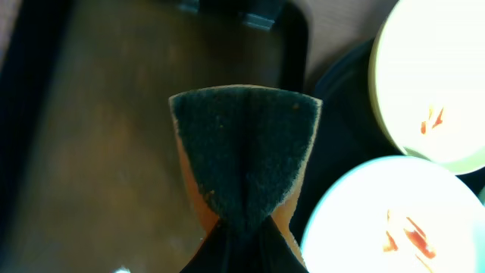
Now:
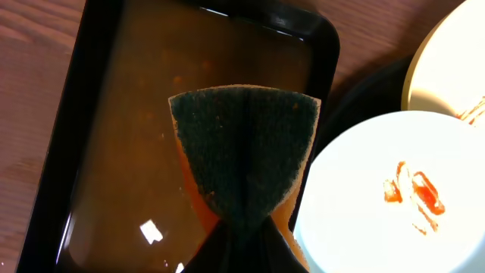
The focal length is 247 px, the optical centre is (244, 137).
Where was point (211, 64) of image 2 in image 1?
[178, 61]
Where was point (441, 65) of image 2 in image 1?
[407, 53]
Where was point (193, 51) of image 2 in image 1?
[158, 48]
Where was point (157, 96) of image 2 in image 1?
[118, 97]
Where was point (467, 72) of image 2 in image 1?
[431, 59]
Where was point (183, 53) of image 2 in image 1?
[147, 50]
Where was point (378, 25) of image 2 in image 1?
[343, 20]
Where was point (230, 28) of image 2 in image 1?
[197, 24]
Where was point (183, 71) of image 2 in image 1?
[148, 69]
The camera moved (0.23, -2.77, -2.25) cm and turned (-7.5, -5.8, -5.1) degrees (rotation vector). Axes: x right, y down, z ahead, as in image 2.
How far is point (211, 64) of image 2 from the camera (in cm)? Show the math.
In image 1: (178, 61)
Lens distortion: small
Corrected for the turn = (178, 61) rotated by (7.5, 5.8, 5.1) degrees = (210, 21)
Parallax in y = 21 − 64 = -43 px
Pixels from centre = 21 − 137 = -116 px
Depth = (focal length × move down − pixels from centre × move ahead) / parallax = (247 × (-2.77) − (-116) × (-2.25)) / (-43) = (-684.19 − 261) / (-43) = -945.19 / (-43) = 22.0 cm
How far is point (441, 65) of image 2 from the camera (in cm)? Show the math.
In image 1: (407, 53)
Lens distortion: small
Corrected for the turn = (407, 53) rotated by (7.5, 5.8, 5.1) degrees = (466, 25)
Parallax in y = 25 − 65 = -40 px
Pixels from centre = 25 − 137 = -112 px
Depth = (focal length × move down − pixels from centre × move ahead) / parallax = (247 × (-2.77) − (-112) × (-2.25)) / (-40) = (-684.19 − 252) / (-40) = -936.19 / (-40) = 23.4 cm
